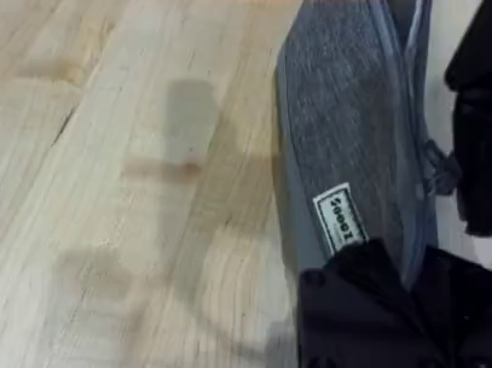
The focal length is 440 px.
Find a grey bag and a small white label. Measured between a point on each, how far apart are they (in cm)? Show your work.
Grey bag: at (369, 170), depth ≈ 21.1 cm
Small white label: at (336, 210), depth ≈ 21.9 cm
Offset in the image plane ≈ 2.4 cm
Depth offset = 21.9 - 21.1 = 0.8 cm
Total distance = √(offset in the image plane² + depth offset²) = √(2.4² + 0.8²) = 2.5 cm
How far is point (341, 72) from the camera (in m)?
0.23
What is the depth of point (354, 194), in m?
0.22
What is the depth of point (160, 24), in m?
0.33
